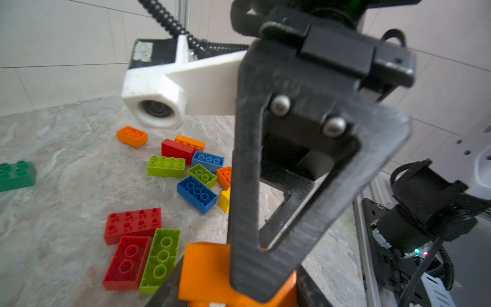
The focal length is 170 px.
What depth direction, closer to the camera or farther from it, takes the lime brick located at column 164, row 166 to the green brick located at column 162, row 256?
Closer
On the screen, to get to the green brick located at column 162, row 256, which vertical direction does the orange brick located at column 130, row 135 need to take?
Down
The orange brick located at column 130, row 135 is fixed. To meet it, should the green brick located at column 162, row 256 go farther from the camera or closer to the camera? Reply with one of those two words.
Farther
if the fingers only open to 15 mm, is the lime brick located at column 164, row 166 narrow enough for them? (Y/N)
N
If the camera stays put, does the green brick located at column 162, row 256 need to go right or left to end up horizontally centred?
Right
